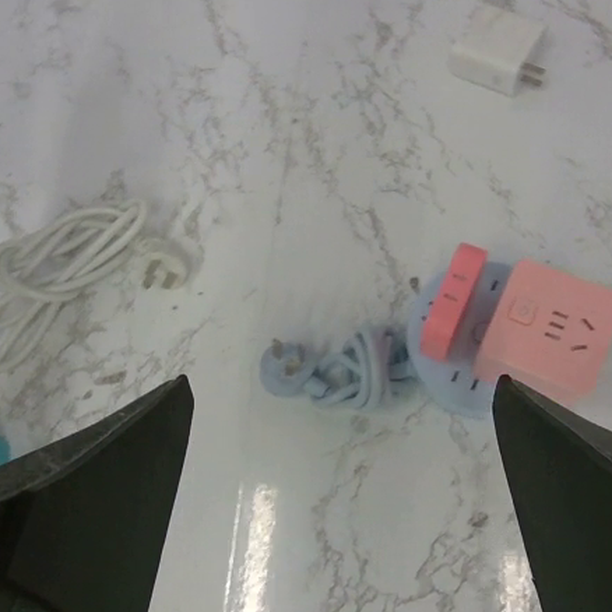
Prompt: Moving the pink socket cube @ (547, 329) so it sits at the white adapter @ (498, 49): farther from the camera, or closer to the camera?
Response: farther

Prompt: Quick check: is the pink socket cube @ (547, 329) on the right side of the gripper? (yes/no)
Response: yes

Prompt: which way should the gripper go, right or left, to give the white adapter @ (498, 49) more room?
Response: left

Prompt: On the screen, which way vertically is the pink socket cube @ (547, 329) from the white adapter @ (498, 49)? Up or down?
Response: down

